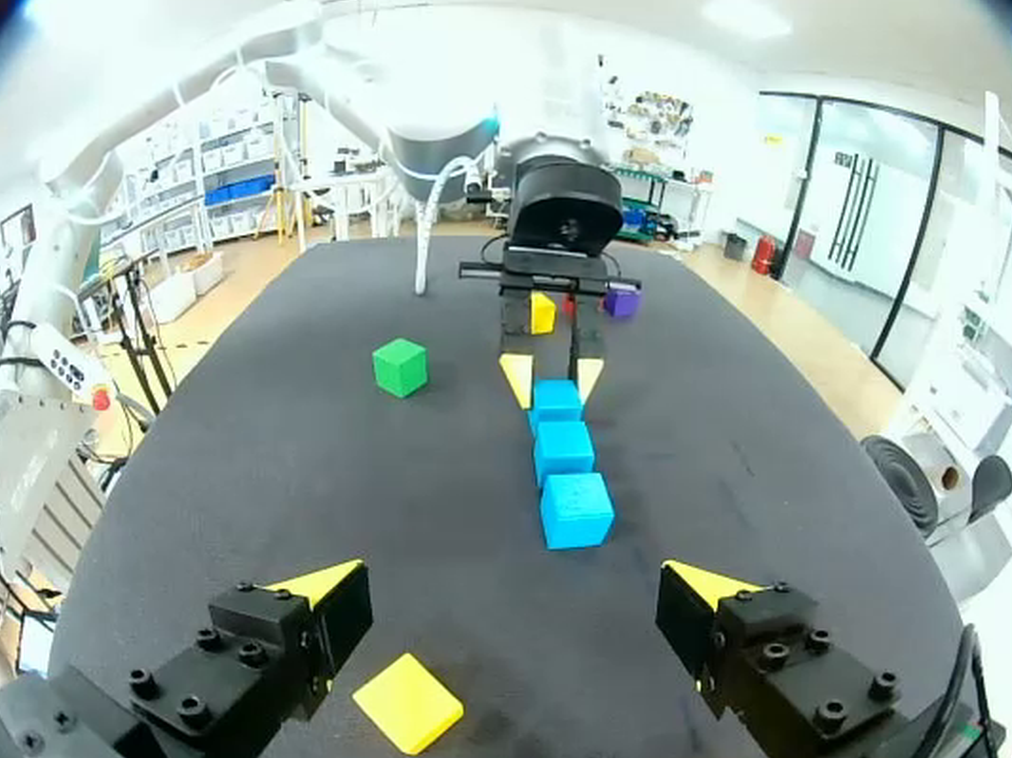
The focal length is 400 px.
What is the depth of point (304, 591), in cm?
7.6
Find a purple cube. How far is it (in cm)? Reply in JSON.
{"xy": [627, 308], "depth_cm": 44.0}
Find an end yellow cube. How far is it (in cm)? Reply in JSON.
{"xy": [543, 308], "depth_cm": 37.6}
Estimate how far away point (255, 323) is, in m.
0.369
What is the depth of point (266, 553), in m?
0.181
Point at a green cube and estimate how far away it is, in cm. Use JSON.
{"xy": [399, 363], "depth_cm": 27.6}
